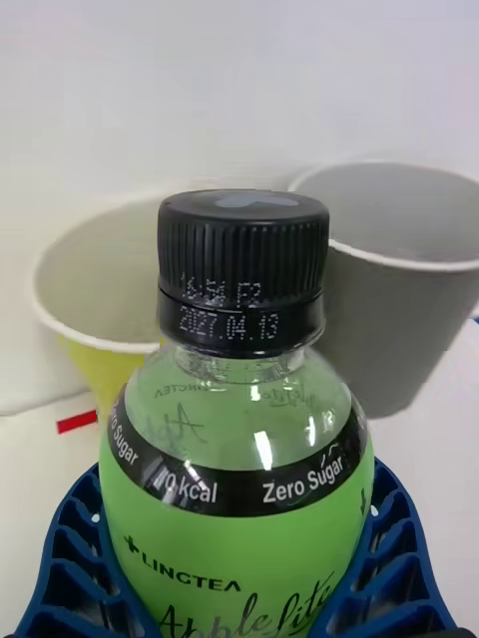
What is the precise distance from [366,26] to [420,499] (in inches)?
17.88

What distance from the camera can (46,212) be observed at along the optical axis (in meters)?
0.341

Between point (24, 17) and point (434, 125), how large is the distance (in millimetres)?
412

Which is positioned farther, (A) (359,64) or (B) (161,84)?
(A) (359,64)

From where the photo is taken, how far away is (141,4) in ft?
0.942

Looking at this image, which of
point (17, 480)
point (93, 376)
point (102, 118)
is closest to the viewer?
point (93, 376)

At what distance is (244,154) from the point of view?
38.0cm

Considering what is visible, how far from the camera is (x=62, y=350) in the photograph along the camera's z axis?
43.7 cm

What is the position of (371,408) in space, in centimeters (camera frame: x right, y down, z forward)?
(14.9, 9.7, 43.6)

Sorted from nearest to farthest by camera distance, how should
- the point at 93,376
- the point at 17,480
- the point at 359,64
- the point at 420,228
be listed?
1. the point at 93,376
2. the point at 359,64
3. the point at 17,480
4. the point at 420,228

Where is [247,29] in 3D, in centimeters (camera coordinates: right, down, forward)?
(0.8, -24.3, 32.3)

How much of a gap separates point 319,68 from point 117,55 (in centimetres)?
18.4

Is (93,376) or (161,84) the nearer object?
(93,376)

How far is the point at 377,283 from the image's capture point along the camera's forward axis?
1.013 ft

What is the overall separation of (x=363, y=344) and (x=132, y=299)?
9.10 inches

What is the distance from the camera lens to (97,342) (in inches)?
8.98

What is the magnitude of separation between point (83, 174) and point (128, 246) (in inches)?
2.83

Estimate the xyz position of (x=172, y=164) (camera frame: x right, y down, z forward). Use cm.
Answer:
(-6.1, -14.4, 36.0)

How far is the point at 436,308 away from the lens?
0.320 metres

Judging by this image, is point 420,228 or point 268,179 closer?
point 268,179

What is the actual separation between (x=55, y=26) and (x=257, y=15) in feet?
0.520

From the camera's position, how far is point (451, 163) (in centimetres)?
48.1

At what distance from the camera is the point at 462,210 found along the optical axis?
0.404 metres
